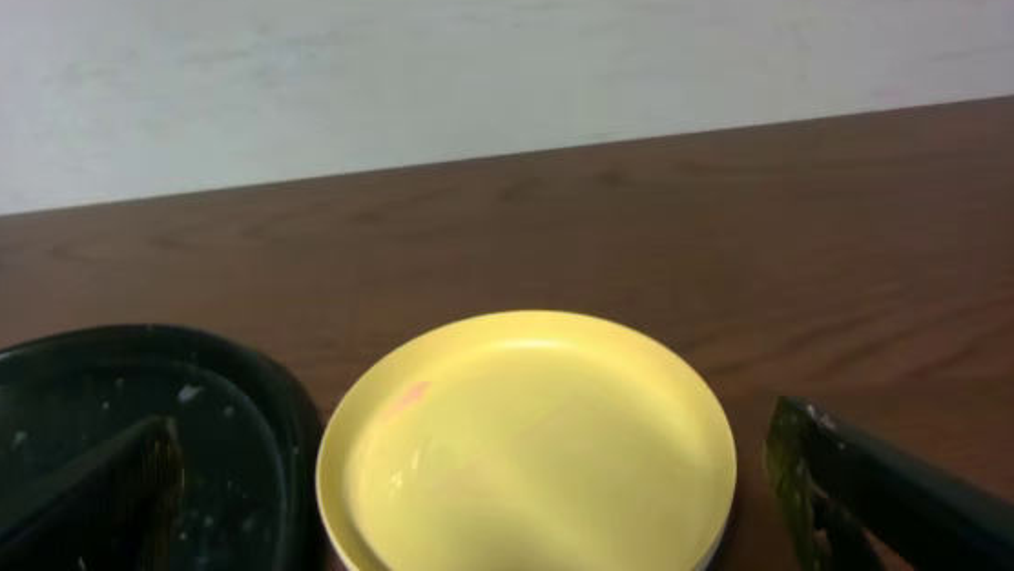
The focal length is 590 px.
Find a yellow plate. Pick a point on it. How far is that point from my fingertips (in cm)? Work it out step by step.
Where the fingertips would meet: at (454, 457), depth ≈ 9.5 cm
Yellow plate: at (527, 444), depth ≈ 29.1 cm
Ahead = object depth - fingertip depth = 29.1 - 9.5 = 19.6 cm
Right of the fingertips ≈ 3.6 cm
Down from the fingertips ≈ 6.6 cm
Distance = √(ahead² + right² + down²) = √(19.6² + 3.6² + 6.6²) = 21.0 cm
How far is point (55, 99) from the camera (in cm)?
59.8
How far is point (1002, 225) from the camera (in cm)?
40.1
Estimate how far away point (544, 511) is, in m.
0.26
